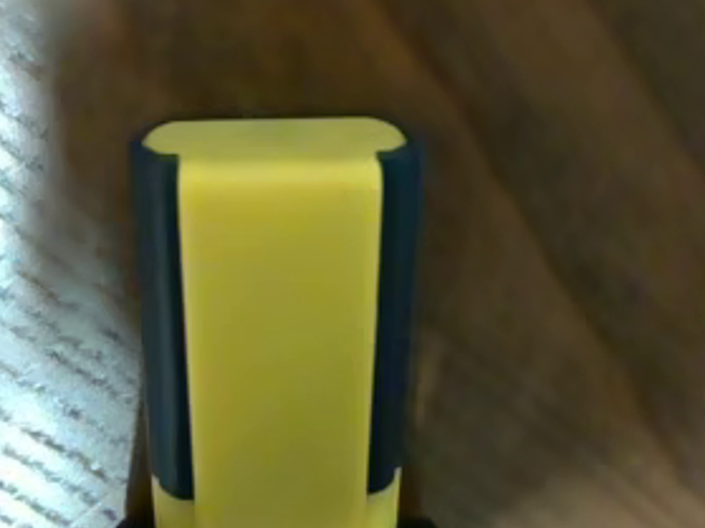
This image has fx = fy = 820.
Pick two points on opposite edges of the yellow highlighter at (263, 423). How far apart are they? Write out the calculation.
Actual span ≈ 2.3 cm
Opposite edges: (150, 423), (400, 423)
Span in the image = 400 - 150 = 250 px
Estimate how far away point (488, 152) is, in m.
0.077
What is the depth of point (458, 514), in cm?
9.6
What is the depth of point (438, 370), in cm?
8.7
